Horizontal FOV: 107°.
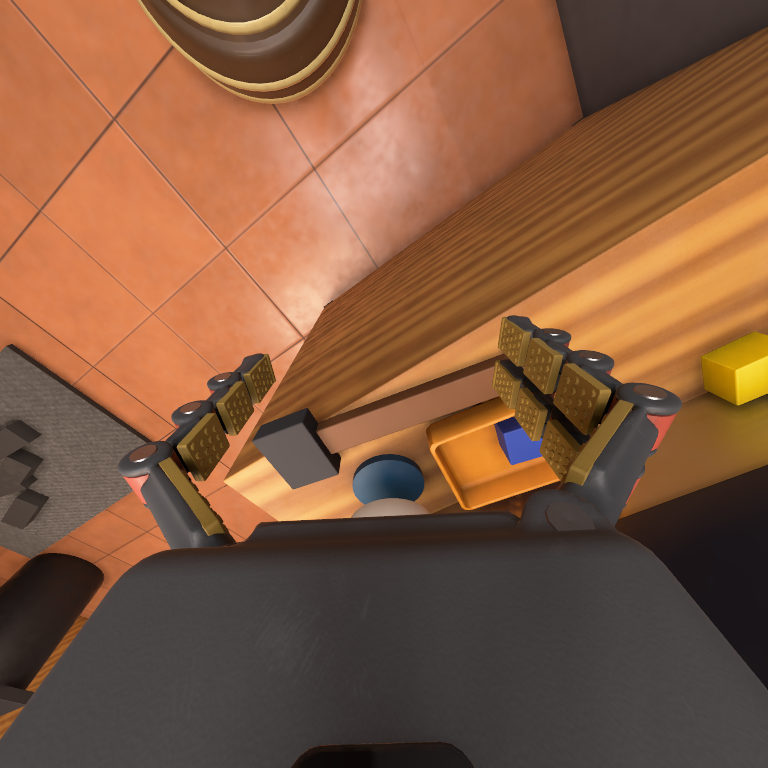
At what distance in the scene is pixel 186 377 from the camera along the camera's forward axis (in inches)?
48.21

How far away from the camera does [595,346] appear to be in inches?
11.05

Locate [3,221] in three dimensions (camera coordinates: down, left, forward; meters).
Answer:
(-0.529, 1.239, 0.927)

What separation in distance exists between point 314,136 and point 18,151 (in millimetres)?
876

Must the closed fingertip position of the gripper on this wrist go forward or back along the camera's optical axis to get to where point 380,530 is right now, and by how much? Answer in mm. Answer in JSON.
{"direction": "back", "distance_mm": 114}

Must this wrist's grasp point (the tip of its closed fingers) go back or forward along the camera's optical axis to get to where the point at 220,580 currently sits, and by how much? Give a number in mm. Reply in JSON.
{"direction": "back", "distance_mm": 125}

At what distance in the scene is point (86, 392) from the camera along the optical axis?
1245mm

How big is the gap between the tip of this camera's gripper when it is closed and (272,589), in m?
0.135

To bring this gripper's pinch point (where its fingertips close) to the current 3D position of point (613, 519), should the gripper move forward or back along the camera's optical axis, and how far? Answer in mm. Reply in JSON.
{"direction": "back", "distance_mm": 110}

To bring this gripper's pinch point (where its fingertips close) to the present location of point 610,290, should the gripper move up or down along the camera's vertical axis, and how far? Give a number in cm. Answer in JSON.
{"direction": "up", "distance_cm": 6.9}

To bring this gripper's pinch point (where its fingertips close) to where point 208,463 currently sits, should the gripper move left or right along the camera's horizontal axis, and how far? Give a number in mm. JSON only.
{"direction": "left", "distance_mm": 67}

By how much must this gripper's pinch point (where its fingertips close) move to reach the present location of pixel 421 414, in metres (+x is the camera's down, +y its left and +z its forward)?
(0.045, -0.039, 0.124)

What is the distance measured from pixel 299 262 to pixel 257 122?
0.383 metres

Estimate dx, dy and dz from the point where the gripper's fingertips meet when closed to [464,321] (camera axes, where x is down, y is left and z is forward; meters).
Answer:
(-0.051, -0.084, 0.127)

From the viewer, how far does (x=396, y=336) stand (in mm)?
380

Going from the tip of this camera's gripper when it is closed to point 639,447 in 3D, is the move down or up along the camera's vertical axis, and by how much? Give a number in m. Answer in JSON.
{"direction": "down", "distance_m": 0.030}

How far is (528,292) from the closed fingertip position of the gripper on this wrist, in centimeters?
17.8

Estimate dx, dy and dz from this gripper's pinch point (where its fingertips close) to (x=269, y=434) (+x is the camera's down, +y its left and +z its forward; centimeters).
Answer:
(6.5, 11.5, 11.9)

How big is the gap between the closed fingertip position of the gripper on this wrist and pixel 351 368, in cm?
22.6

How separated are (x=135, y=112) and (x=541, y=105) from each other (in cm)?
116.6
